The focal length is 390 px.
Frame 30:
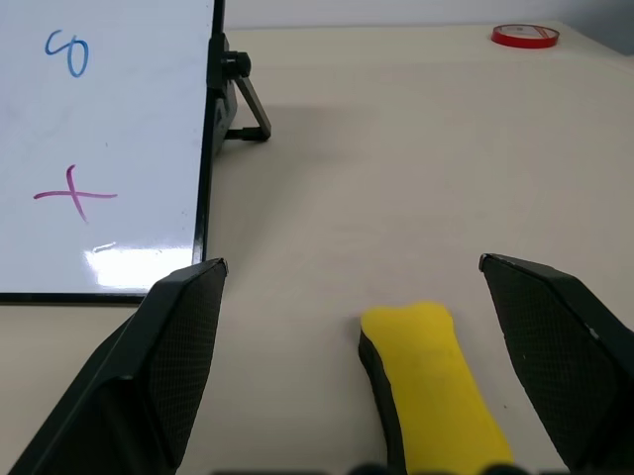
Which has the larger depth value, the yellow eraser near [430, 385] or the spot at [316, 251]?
The spot at [316, 251].
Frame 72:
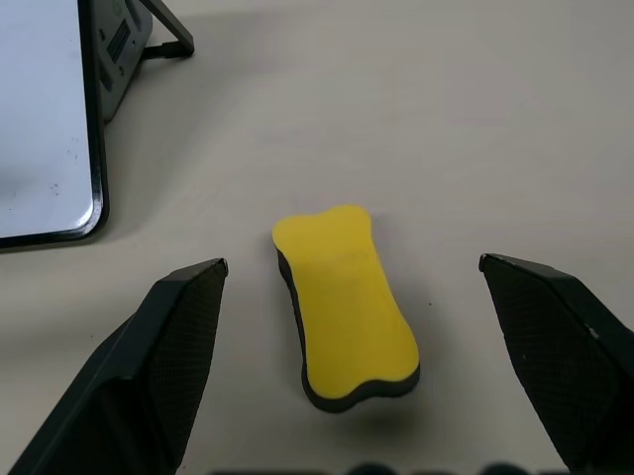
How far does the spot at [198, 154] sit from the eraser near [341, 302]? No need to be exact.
11 cm.
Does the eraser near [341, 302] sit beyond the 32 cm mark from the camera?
No.
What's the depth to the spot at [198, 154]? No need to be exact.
19 cm.
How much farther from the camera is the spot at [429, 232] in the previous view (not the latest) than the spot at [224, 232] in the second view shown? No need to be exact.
7 cm.
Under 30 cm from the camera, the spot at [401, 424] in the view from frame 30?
Yes.
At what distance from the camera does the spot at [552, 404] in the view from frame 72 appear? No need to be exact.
7 cm.
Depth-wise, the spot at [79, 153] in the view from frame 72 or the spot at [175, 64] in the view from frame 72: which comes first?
The spot at [79, 153] in the view from frame 72.
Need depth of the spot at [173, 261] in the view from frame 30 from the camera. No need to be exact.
19 cm.
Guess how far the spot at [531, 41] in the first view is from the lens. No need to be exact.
51 cm.
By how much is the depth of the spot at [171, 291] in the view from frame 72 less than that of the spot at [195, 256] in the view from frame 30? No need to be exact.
12 cm.
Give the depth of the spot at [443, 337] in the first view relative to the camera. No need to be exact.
16 cm.
